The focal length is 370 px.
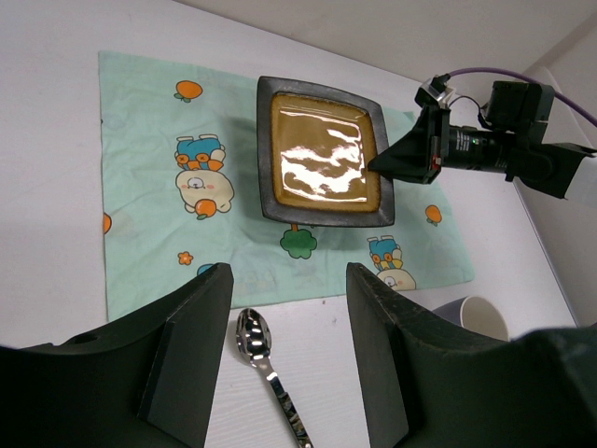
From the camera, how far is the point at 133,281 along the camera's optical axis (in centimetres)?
37.1

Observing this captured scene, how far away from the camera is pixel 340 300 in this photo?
0.480m

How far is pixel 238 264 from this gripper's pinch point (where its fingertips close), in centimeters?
29.0

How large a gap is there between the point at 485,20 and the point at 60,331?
848 mm

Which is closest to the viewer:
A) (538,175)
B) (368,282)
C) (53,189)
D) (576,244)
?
(368,282)

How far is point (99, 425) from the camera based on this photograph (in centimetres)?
5.9

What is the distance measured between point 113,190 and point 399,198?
0.431m

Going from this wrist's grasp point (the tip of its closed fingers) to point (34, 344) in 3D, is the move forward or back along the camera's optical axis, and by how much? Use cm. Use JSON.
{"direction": "forward", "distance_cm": 16.3}

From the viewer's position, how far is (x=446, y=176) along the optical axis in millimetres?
711

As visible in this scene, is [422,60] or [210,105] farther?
[422,60]

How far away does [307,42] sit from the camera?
681mm

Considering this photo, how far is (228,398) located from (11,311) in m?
0.211

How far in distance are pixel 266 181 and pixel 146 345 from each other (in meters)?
0.371

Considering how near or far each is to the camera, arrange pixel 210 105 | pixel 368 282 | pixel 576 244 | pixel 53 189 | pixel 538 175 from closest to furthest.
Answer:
pixel 368 282, pixel 53 189, pixel 538 175, pixel 210 105, pixel 576 244

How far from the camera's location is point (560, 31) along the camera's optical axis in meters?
0.756

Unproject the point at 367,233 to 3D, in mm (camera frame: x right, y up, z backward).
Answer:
(99, -7, -547)

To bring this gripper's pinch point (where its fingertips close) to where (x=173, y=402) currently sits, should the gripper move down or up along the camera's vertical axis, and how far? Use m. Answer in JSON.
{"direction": "down", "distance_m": 0.024}

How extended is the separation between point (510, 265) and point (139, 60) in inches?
28.10

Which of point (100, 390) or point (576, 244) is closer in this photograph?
point (100, 390)

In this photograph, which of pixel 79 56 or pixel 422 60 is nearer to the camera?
pixel 79 56

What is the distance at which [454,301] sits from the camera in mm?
454

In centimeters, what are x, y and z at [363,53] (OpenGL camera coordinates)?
(12.5, 35.2, -72.7)

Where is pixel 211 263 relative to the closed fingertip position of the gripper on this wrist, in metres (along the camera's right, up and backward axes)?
(-0.096, -0.023, -0.266)

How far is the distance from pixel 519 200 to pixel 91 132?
826 millimetres

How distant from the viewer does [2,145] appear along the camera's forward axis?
367mm

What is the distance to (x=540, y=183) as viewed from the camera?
442mm

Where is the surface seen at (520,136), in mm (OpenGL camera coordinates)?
(273, 115, -450)
